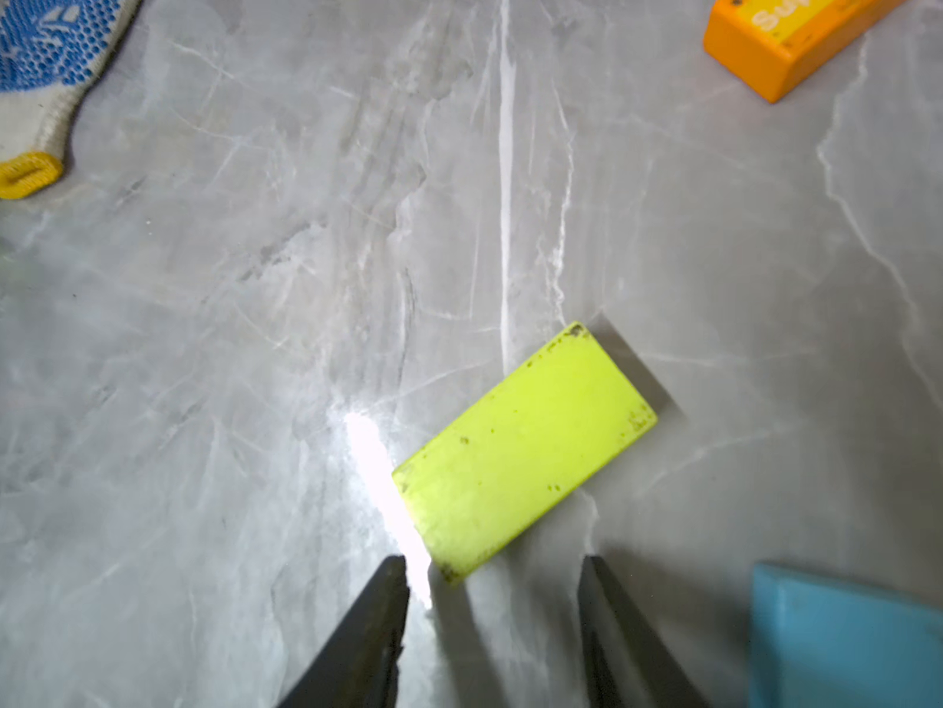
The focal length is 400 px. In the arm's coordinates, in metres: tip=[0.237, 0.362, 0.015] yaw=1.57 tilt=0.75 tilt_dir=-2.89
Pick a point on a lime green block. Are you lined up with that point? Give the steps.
Lime green block: at (521, 448)
Spot straight below the gripper: (503, 570)
Gap right in the image ≈ 0.008 m
Gap up in the image ≈ 0.029 m
Image right, in the arm's axes = (cos(yaw), sin(yaw)) = (cos(1.57), sin(1.57)) = (0.001, 1.000)
Image up, in the arm's axes = (-sin(yaw), cos(yaw)) = (-1.000, 0.001)
Move = gap right × image right + gap up × image up = 0.008 × (0.001, 1.000) + 0.029 × (-1.000, 0.001) = (-0.029, 0.008) m
Goal = tip + move = (0.237, 0.362) + (-0.029, 0.008) = (0.208, 0.370) m
Length of the move = √((-0.029)² + 0.008²) = 0.030 m
Lined up (within 0.02 m)? 0.030 ≥ 0.02, so no
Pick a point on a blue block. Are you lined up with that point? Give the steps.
Blue block: at (850, 638)
Spot straight below the gripper: (503, 570)
Gap right in the image ≈ 0.070 m
Gap up in the image ≈ -0.005 m
Image right, in the arm's axes = (cos(yaw), sin(yaw)) = (cos(1.57), sin(1.57)) = (0.001, 1.000)
Image up, in the arm's axes = (-sin(yaw), cos(yaw)) = (-1.000, 0.001)
Move = gap right × image right + gap up × image up = 0.070 × (0.001, 1.000) + (-0.005) × (-1.000, 0.001) = (0.005, 0.070) m
Goal = tip + move = (0.237, 0.362) + (0.005, 0.070) = (0.242, 0.432) m
Length of the move = √(0.005² + 0.070²) = 0.070 m
Lined up (within 0.02 m)? 0.070 ≥ 0.02, so no
